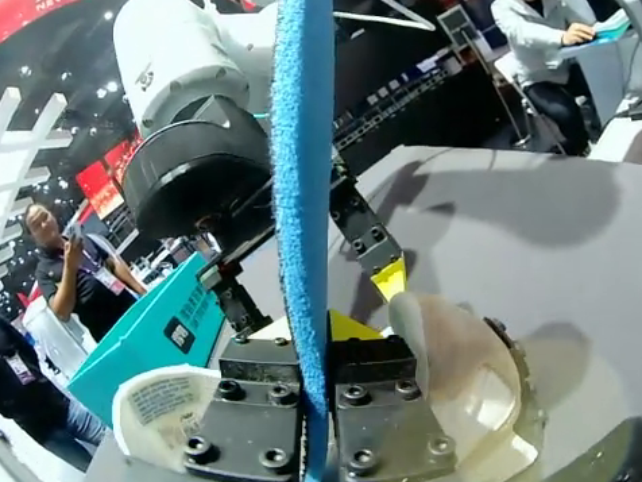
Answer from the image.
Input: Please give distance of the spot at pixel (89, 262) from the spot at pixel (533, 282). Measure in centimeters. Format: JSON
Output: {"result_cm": 150.6}
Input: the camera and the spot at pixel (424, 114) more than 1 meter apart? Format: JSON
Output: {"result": true}
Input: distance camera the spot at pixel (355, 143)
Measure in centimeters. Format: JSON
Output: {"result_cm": 227.4}
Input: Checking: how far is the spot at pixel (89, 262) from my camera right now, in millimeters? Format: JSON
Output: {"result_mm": 1014}
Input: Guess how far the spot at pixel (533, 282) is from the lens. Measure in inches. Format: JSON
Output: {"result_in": 7.2}
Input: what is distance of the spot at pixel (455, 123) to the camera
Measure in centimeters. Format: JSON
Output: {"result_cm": 220.2}
